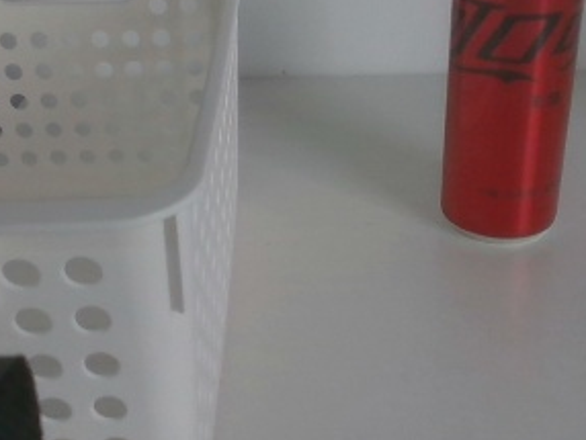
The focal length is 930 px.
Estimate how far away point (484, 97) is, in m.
0.413
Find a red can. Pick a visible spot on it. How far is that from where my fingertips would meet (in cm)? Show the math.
Where the fingertips would meet: at (331, 414), depth ≈ 11.9 cm
Red can: at (513, 74), depth ≈ 40.1 cm
Ahead = object depth − fingertip depth = 40.1 − 11.9 = 28.2 cm
Right of the fingertips ≈ 8.8 cm
Down from the fingertips ≈ -7.4 cm
Total distance = √(ahead² + right² + down²) = √(28.2² + 8.8² + (-7.4)²) = 30.5 cm
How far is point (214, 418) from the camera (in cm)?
33.2
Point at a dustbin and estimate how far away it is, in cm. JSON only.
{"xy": [56, 111], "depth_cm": 48.3}
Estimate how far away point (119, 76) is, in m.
0.479
